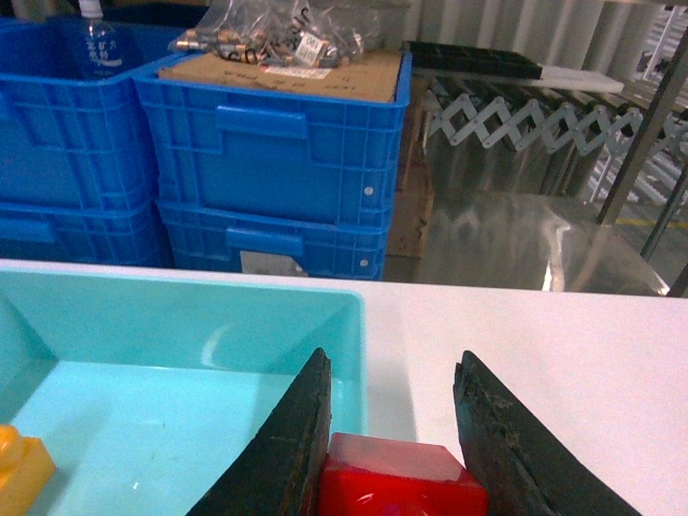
### What distance separates the blue box near (215,323) from the camera? Roughly is fine. Write numbers in words.
fifteen inches

### how far is the red block near (391,479) from the blue box near (215,323) in real life
Roughly is fine. Write numbers in words.
thirteen inches

### please estimate depth for the red block near (391,479)
Roughly is fine. Write numbers in words.
three inches

### Tell me the distance from the camera to point (38,358). Roughly is fine. Write numbers in words.
sixteen inches

### distance from camera to point (541,54)? Roughly is fine. Write numbers in words.
seventy-two inches

